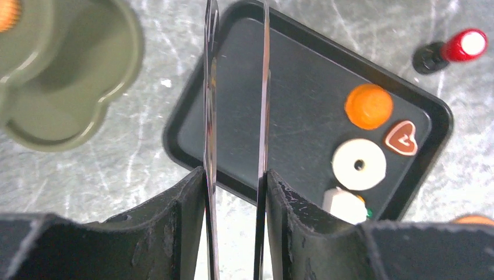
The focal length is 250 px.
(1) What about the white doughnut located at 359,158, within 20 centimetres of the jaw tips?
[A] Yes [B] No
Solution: B
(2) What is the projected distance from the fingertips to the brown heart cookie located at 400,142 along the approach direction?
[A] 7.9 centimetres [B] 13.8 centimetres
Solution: B
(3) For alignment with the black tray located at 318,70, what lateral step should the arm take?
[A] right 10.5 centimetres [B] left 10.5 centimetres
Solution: A
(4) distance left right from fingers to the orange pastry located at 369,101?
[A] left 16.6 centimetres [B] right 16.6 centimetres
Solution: B
